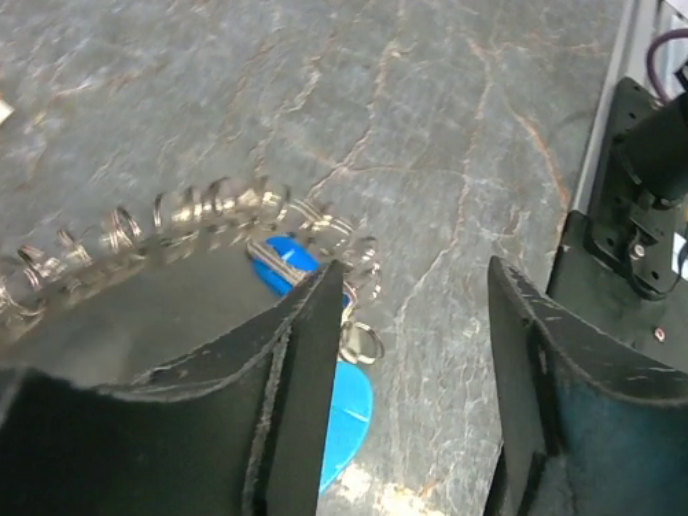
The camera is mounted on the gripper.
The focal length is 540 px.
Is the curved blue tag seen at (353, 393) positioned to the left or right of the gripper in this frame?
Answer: left
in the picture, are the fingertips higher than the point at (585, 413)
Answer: yes
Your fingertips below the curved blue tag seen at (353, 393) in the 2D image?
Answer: no
